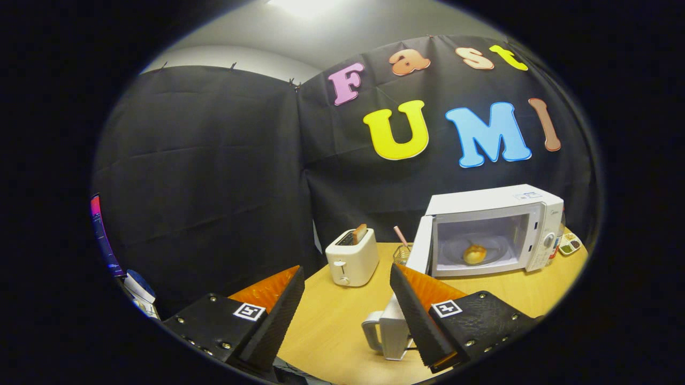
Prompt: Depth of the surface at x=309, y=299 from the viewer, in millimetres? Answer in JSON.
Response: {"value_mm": 461}

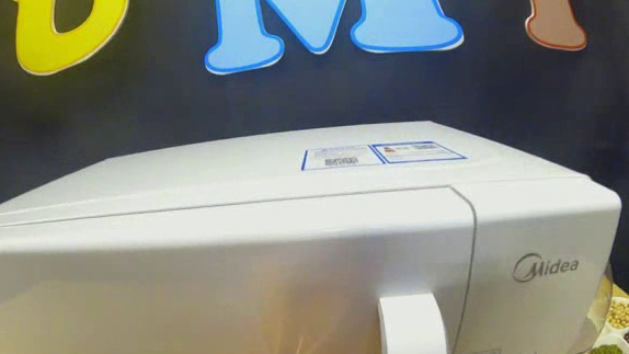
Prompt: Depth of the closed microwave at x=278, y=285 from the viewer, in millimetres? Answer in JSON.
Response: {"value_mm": 111}

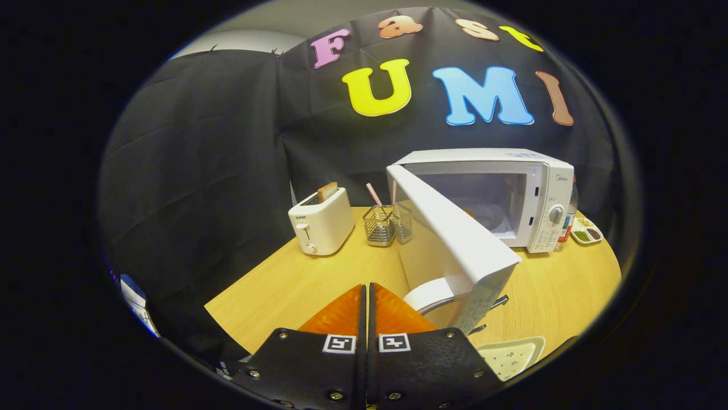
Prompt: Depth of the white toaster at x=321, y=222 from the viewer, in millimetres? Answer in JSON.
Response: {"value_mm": 464}

